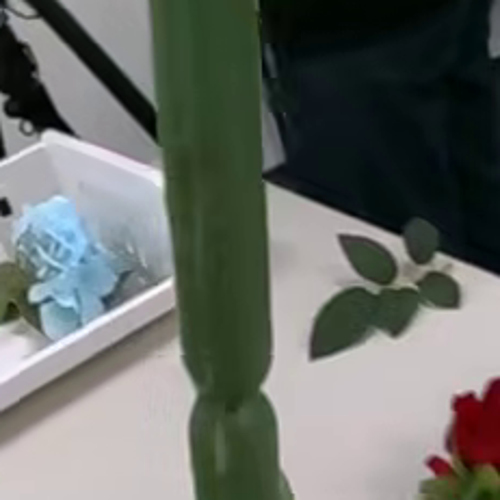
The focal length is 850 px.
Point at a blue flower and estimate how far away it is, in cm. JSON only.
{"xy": [72, 275], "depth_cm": 69.7}
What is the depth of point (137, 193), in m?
0.727
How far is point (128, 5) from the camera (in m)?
2.331
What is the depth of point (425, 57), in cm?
104.1
